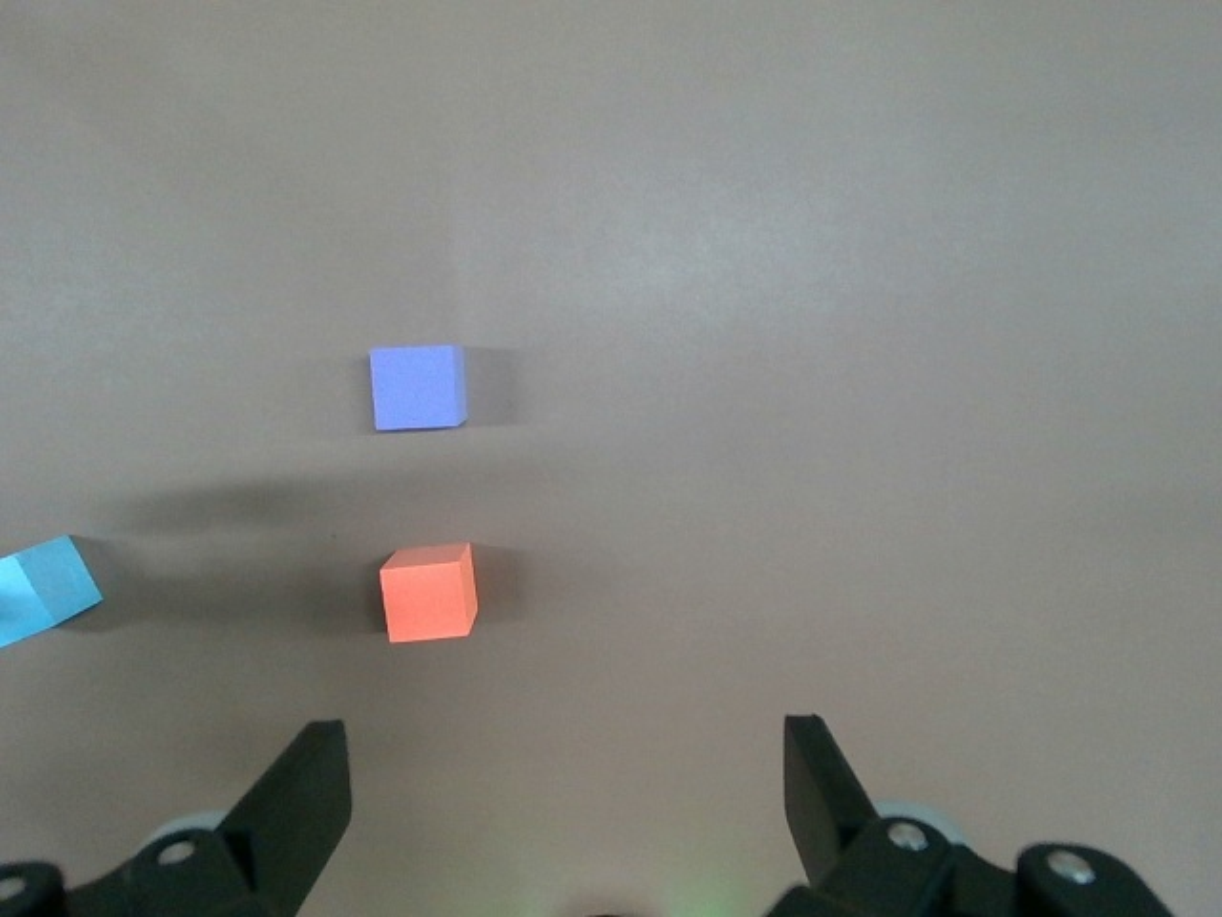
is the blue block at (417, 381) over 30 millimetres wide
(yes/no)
yes
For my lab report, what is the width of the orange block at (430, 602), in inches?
2.7 inches wide.
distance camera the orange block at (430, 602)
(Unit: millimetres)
About 575 millimetres from the camera.
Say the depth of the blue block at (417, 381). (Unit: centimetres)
Looks like 54.7 centimetres.
